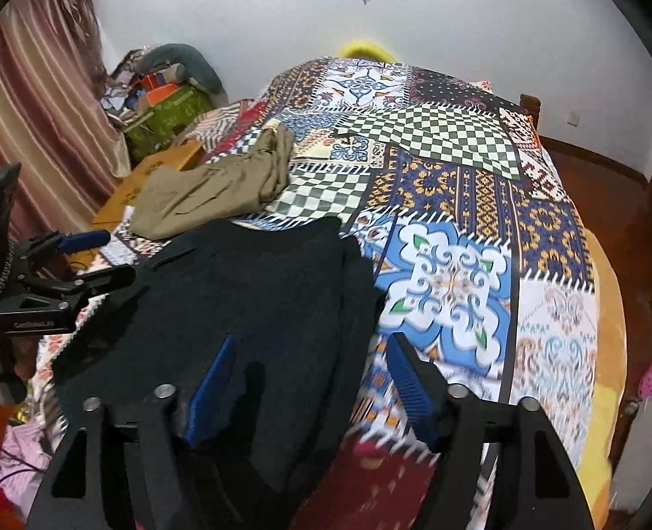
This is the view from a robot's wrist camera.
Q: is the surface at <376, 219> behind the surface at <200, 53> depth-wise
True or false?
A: false
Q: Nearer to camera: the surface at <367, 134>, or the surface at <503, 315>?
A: the surface at <503, 315>
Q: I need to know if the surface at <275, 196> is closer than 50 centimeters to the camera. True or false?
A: true
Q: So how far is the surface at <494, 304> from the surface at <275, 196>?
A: 24.8 centimeters
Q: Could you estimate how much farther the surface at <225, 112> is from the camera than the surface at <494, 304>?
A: 70.1 centimeters
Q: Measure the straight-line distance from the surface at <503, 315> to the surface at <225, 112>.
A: 110.1 centimeters
